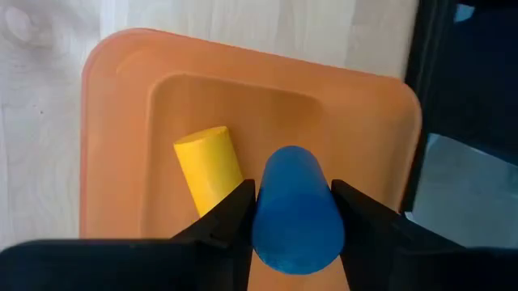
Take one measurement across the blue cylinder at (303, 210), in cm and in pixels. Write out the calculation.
Actual size ≈ 2.4 cm
Edges: (256, 210), (337, 210)
Size in the image = 337 - 256 = 81 px
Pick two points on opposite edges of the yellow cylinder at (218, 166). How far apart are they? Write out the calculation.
Actual size ≈ 3.0 cm
Edges: (185, 179), (237, 159)
Size in the image = √((237 - 185)² + (179 - 159)²) = 56 px
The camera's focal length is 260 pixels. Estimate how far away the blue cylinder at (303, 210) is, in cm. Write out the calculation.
Depth = focal length · actual size / size in the image = 260 · 2.4 / 81 = 7.7 cm
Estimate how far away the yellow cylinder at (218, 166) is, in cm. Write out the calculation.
Depth = focal length · actual size / size in the image = 260 · 3.0 / 56 = 13.9 cm
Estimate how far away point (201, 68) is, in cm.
15.2
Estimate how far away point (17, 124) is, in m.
0.14
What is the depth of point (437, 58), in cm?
17.9
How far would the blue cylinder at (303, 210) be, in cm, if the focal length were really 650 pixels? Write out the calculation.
Depth = focal length · actual size / size in the image = 650 · 2.4 / 81 = 19.3 cm
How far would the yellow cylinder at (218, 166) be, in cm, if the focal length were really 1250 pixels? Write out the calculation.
Depth = focal length · actual size / size in the image = 1250 · 3.0 / 56 = 67.0 cm
